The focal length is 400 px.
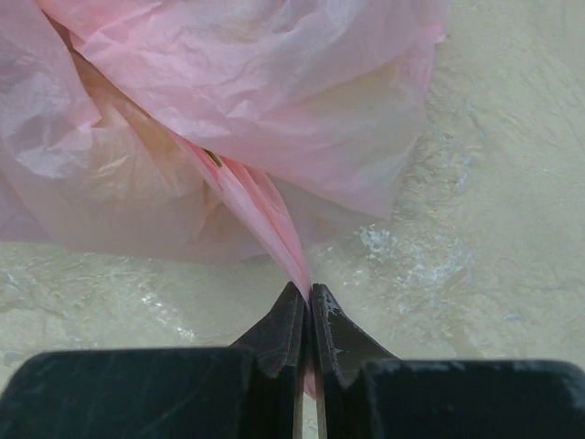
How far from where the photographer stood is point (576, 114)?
0.741 feet

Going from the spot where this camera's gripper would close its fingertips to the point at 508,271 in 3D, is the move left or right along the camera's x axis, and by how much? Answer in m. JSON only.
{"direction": "right", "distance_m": 0.121}

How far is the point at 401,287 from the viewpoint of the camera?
22.2 cm

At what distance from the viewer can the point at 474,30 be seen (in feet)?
0.723

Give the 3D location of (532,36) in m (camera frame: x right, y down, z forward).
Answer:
(0.140, -0.107, 0.222)

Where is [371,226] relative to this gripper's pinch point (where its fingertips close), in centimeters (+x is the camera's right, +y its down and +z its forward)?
(3.7, -2.4, 7.3)

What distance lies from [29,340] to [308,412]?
195 mm

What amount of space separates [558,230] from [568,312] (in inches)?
2.01

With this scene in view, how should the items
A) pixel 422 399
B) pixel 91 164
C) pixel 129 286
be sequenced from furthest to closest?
pixel 129 286, pixel 91 164, pixel 422 399

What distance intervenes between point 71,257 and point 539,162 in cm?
26.6

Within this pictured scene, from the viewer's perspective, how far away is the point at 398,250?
8.73 inches

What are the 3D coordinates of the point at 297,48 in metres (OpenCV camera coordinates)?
(0.002, -0.054, 0.125)

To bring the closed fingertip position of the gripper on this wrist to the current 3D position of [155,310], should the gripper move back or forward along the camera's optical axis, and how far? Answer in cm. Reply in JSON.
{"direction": "forward", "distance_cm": 6.7}

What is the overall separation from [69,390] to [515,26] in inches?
10.66

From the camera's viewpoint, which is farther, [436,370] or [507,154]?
[507,154]

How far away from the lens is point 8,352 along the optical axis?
0.690 feet

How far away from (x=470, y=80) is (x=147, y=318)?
0.728ft

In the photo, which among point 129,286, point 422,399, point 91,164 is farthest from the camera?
point 129,286

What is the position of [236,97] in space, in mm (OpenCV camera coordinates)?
(-18, -39, 129)

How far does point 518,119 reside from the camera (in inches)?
8.80

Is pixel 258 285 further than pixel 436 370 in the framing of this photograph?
Yes

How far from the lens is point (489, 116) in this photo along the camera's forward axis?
222mm

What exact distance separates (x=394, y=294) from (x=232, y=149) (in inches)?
5.34

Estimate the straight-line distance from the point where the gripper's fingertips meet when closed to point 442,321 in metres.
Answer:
0.115

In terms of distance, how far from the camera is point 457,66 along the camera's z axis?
0.220m

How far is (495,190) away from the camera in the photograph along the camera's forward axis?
8.82 inches

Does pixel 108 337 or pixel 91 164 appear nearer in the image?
pixel 91 164
